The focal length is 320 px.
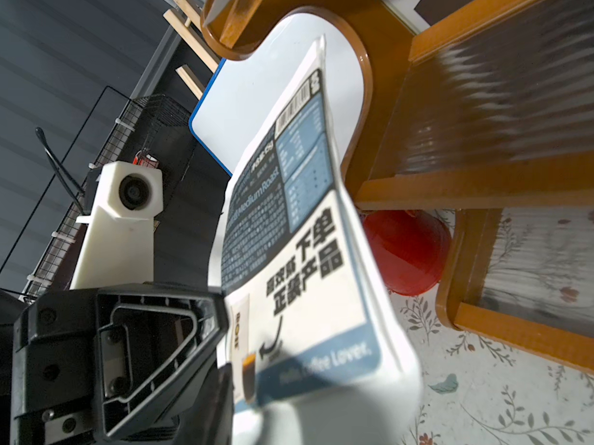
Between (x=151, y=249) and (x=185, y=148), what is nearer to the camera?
(x=151, y=249)

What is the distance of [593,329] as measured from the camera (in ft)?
0.792

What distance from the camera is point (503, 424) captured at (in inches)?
10.28

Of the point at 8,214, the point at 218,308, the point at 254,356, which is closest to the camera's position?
the point at 254,356

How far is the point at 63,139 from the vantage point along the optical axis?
53.7 cm

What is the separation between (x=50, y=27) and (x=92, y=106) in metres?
0.141

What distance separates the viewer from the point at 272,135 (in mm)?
134

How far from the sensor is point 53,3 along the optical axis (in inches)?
20.51

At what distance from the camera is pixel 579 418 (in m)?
0.231

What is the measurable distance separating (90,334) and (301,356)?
0.417 ft

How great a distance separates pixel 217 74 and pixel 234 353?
39.6 centimetres

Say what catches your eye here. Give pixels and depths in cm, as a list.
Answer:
- blue-grey bag [294, 242]: 9.6 cm

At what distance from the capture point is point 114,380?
14.1 cm

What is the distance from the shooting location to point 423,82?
0.245 metres

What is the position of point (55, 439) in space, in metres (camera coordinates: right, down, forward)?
(-0.101, 0.084, 0.132)

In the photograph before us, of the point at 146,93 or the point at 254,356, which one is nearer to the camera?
the point at 254,356

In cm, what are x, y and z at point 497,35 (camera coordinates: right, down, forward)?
(12.3, -10.8, 20.5)

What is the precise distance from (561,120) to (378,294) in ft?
0.462
